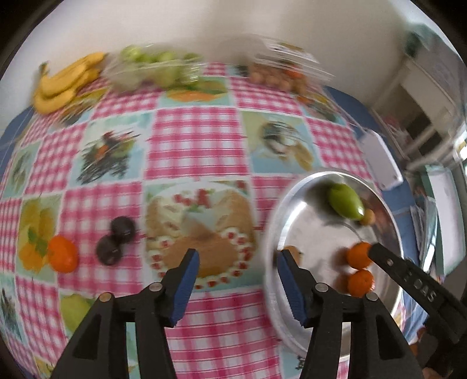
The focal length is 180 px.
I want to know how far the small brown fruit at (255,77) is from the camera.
~0.278 metres.
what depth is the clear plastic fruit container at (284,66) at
~0.230 metres.
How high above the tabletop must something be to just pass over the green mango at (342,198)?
~0.033 metres.
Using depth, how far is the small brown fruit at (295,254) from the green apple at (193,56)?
~0.365 metres.
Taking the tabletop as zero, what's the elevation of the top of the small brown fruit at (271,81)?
~0.018 metres.
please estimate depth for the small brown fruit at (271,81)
~0.285 metres.
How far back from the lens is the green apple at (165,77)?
~0.219 metres.
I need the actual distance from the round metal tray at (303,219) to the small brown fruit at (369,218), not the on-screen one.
~0.104 metres.
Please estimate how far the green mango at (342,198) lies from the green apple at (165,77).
~0.313 metres.
